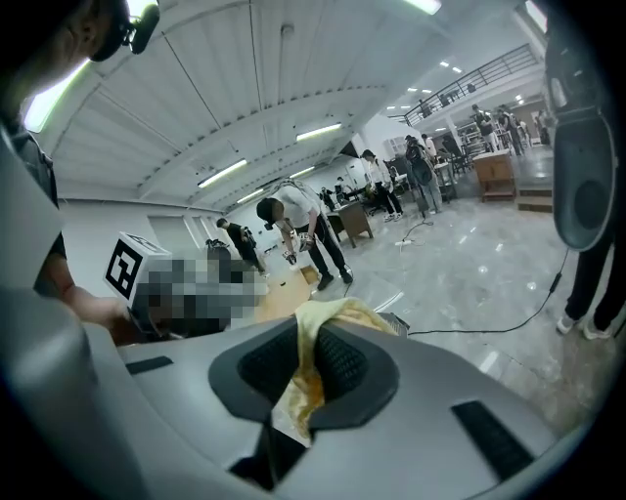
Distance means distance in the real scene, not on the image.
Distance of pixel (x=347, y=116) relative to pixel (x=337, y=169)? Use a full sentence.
The straight-line distance between pixel (x=337, y=169) and pixel (x=347, y=116) is 1.9 m.
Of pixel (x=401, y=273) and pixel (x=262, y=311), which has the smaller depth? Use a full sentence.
Out of pixel (x=401, y=273) and pixel (x=262, y=311), closest to the camera is pixel (x=262, y=311).
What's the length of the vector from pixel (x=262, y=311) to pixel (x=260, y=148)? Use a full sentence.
A string stretched from pixel (x=262, y=311) to pixel (x=260, y=148) would measure 3.7 m.
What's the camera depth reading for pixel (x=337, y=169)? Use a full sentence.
In this image, the depth of pixel (x=337, y=169) is roughly 5.0 m.
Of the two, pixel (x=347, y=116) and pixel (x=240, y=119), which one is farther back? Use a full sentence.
Measured from the camera, the farther of pixel (x=347, y=116) and pixel (x=240, y=119) is pixel (x=347, y=116).
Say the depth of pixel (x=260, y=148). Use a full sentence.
From the viewpoint of this photo, pixel (x=260, y=148) is 3.2 m away.
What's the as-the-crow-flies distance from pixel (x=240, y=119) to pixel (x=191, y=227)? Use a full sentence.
Pixel (x=240, y=119) and pixel (x=191, y=227) are 3.3 m apart.
